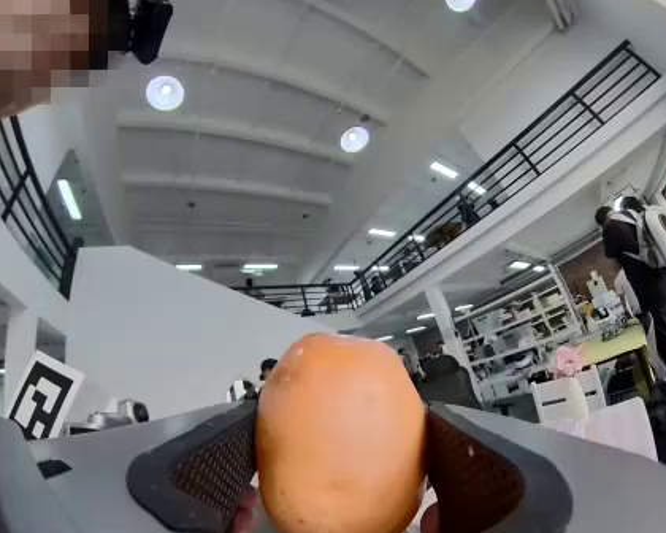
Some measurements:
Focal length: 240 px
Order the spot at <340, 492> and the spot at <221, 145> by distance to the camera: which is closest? The spot at <340, 492>.
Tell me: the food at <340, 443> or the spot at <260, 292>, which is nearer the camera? The food at <340, 443>.
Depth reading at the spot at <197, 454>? 0.06 metres.
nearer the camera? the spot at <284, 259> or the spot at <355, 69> The spot at <355, 69>.
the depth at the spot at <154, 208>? 4.82 metres.
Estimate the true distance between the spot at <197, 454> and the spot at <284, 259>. 7.79 metres.
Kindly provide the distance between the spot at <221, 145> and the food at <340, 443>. 5.41 metres.
